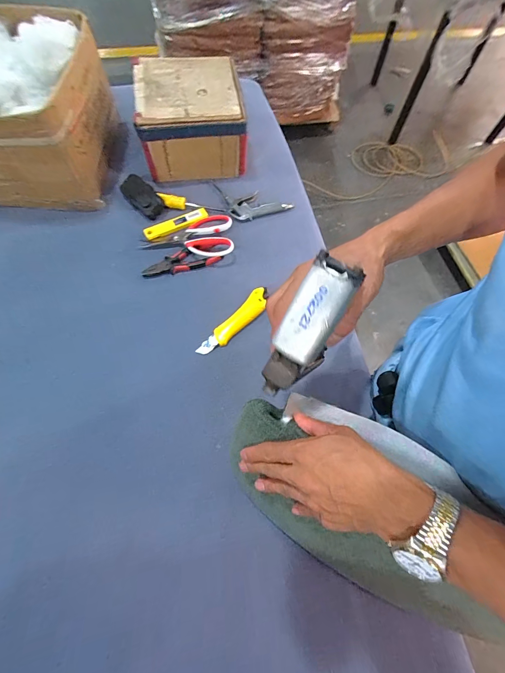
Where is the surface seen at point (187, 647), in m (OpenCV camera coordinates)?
(-0.081, 0.389, 0.388)

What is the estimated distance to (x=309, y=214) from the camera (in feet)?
2.224

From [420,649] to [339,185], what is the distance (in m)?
1.866

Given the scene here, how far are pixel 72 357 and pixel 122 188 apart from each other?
1.216ft

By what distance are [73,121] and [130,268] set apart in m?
0.262

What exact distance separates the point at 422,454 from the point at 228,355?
0.330 meters

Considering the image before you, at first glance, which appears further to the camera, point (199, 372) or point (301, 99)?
point (301, 99)

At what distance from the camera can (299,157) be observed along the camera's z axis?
181.6cm

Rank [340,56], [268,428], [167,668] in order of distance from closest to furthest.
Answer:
[268,428] → [167,668] → [340,56]

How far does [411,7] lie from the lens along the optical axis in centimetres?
165.1

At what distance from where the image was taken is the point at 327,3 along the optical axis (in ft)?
4.343

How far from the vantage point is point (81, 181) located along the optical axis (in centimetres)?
60.4

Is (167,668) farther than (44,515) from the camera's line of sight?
No

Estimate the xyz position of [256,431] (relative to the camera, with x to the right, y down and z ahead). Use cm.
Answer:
(0.4, 10.5, 34.2)

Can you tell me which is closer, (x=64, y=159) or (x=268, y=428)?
(x=268, y=428)

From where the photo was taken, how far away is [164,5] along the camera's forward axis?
132.4cm

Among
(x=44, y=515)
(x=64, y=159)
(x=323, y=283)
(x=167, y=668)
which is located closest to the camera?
(x=323, y=283)

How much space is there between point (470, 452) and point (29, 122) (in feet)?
2.409

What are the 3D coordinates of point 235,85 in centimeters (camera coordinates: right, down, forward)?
(-3.6, -51.7, 63.8)

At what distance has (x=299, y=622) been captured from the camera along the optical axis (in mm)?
412

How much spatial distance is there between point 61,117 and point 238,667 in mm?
841

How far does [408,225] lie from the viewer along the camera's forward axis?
0.309 meters

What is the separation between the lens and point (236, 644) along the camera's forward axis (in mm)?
397
